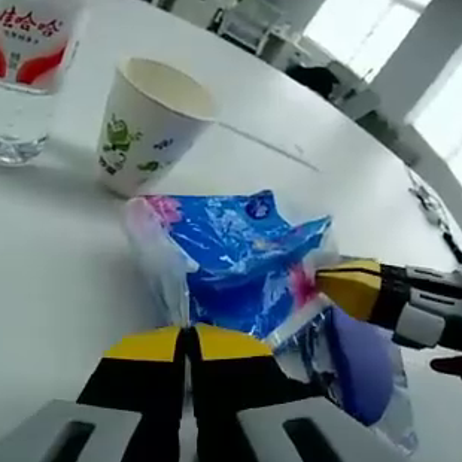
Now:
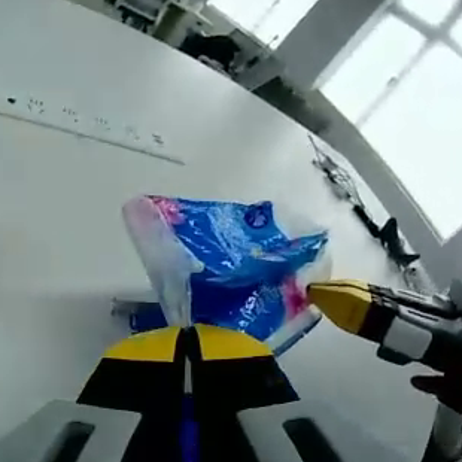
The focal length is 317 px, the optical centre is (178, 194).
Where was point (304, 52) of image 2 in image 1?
[397, 86]
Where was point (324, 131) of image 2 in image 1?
[416, 165]
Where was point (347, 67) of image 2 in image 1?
[438, 101]
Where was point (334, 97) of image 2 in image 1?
[426, 132]
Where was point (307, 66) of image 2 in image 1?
[401, 100]
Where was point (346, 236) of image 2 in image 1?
[437, 255]
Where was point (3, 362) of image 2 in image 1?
hidden
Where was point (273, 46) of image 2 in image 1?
[368, 80]
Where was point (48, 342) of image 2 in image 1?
hidden
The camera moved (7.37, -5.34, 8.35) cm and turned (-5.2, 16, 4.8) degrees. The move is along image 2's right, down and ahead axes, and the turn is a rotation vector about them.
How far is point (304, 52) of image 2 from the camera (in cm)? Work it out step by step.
Same point in image 1: (397, 86)
Lens distortion: too large to triangulate
Depth ≈ 259.3 cm
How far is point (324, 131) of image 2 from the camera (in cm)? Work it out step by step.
Same point in image 1: (416, 165)
Lens distortion: too large to triangulate
Depth ≈ 236.6 cm
